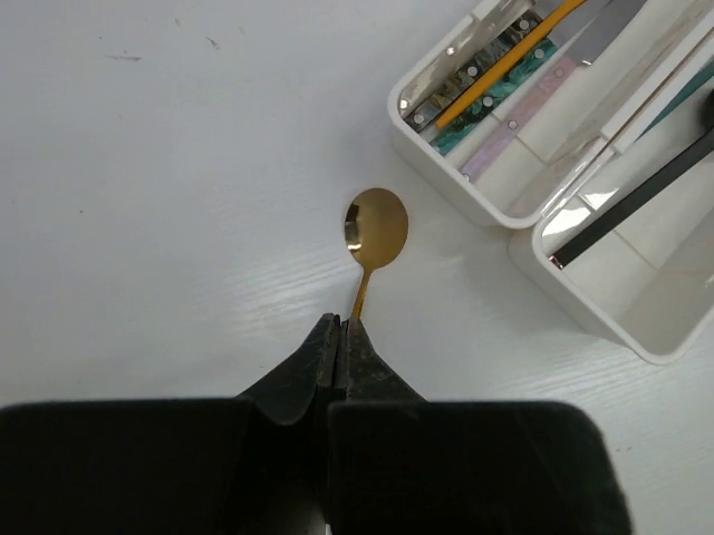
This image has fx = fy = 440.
point [87, 193] camera distance - 10.5 in
point [347, 390] depth - 3.2 in
depth reading for point [183, 152] - 10.6 in
